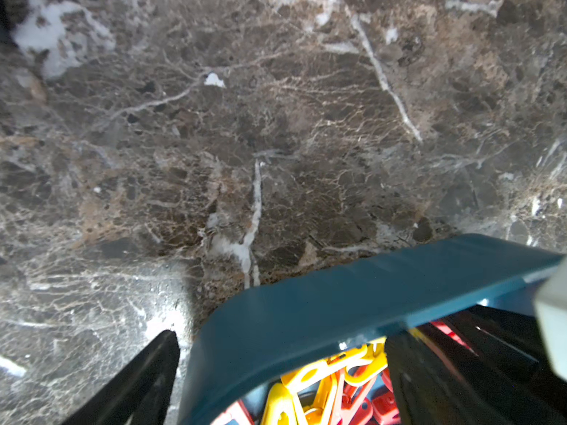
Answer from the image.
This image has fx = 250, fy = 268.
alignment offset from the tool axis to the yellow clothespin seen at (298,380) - Right: 1 centimetre, down: 7 centimetres.
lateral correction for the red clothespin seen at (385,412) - Right: 8 centimetres.
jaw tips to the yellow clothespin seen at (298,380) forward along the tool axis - 2 centimetres.
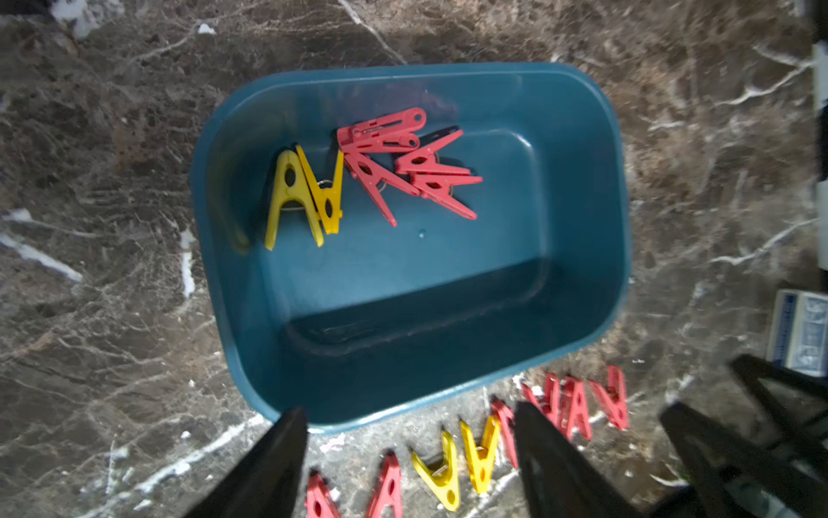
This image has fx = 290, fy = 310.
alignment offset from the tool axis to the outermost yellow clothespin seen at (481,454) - Right: 6 centimetres, down: 16 centimetres.
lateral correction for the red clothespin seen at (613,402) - Right: 20 centimetres.
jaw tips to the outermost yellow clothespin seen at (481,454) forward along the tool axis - 8 centimetres.
